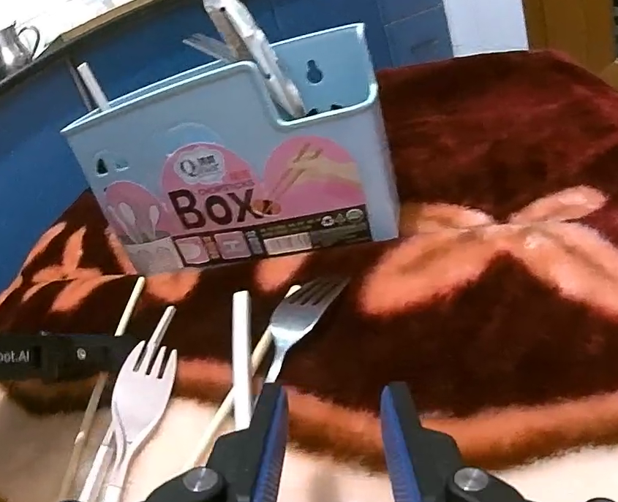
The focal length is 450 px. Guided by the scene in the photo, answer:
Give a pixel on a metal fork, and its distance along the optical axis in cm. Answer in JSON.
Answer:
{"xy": [300, 316], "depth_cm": 19.6}

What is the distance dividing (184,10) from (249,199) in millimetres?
733

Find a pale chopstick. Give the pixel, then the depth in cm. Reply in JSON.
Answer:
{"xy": [126, 314], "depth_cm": 25.0}

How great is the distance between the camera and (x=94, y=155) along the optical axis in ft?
0.820

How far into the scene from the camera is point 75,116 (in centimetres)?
69.2

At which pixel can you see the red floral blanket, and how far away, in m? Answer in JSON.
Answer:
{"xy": [586, 185], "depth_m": 0.238}

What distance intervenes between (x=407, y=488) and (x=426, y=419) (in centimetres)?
6.8

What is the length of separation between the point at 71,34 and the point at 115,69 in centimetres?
11.5

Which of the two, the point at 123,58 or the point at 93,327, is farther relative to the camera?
the point at 123,58

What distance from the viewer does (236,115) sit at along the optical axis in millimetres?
215

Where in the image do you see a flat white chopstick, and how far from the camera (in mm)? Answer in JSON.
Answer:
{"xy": [241, 353], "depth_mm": 187}

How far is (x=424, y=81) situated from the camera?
42.9 centimetres

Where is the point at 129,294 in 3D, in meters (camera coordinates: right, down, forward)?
(-0.115, 0.027, 0.270)

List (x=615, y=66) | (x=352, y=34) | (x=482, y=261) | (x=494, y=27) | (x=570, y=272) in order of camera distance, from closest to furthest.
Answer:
(x=570, y=272), (x=482, y=261), (x=352, y=34), (x=615, y=66), (x=494, y=27)

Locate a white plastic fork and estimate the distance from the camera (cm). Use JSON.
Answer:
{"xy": [139, 397], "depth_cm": 18.7}

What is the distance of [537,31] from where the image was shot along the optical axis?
1202 mm

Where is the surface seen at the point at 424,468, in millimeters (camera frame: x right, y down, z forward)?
(24, 45, 83)

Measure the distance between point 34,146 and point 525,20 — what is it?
4.644ft

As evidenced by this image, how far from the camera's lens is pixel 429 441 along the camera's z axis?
3.73 inches

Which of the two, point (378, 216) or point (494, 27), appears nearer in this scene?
point (378, 216)

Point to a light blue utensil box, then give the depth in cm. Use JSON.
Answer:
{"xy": [227, 170], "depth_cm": 23.2}

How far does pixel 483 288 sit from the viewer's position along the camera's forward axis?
0.186 meters

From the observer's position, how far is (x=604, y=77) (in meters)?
1.126
